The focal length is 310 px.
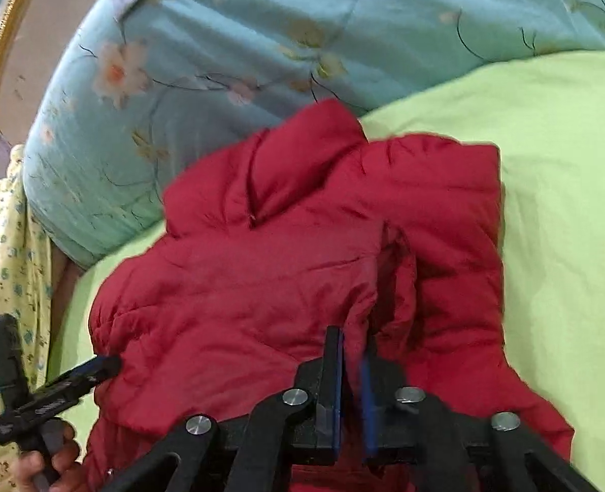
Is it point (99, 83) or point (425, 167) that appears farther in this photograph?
point (99, 83)

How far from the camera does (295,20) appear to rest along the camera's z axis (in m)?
0.259

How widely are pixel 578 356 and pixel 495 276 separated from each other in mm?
69

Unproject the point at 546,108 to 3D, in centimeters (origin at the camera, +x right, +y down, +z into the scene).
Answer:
(20.8, -12.5, 19.1)

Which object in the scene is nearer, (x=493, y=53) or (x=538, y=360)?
(x=538, y=360)

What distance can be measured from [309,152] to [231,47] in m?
0.159

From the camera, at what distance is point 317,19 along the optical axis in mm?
255

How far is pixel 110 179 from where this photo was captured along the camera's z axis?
0.446 m

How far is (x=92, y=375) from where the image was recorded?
21.5cm

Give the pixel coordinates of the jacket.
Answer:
[262, 260]

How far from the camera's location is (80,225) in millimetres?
563

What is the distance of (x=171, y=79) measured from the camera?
318 millimetres

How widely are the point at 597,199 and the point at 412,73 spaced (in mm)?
220

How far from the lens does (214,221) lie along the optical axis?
0.324 metres

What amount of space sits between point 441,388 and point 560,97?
0.882ft

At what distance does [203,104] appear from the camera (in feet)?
1.122

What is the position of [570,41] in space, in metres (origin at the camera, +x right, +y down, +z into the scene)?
(0.275, -0.226, 0.185)

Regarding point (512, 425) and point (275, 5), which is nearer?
point (512, 425)
